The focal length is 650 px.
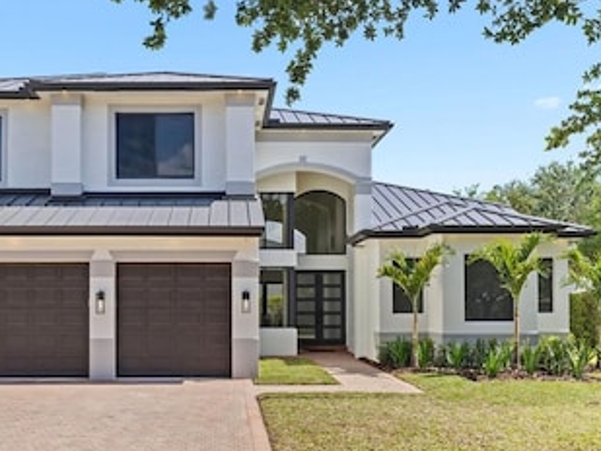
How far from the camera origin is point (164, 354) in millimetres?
15154

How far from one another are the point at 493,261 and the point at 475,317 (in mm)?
2222

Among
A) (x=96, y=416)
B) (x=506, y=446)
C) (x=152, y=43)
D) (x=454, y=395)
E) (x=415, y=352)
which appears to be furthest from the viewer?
(x=415, y=352)

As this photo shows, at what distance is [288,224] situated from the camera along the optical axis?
2110 centimetres

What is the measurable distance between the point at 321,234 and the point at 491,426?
13.3 m

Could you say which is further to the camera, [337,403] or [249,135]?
[249,135]

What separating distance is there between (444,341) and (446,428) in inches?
335

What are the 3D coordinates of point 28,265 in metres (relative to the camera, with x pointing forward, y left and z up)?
(14.99, 6.46, -0.95)

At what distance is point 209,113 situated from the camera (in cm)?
1860

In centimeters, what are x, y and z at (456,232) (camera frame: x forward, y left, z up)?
(1838, -423, -24)

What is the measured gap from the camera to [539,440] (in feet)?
30.1

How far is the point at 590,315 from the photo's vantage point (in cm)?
2363

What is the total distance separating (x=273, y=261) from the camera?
20.4 metres

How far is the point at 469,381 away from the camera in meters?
15.1

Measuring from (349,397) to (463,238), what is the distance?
762 cm

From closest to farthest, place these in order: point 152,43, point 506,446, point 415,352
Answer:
point 152,43
point 506,446
point 415,352

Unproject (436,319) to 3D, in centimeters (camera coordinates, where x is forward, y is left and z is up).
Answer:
(1858, -381, -269)

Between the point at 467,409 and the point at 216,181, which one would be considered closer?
the point at 467,409

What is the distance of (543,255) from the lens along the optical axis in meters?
19.3

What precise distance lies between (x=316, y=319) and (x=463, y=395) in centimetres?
1010

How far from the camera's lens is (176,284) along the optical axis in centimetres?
1536

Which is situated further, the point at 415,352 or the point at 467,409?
the point at 415,352

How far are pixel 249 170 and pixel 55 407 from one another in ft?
30.1
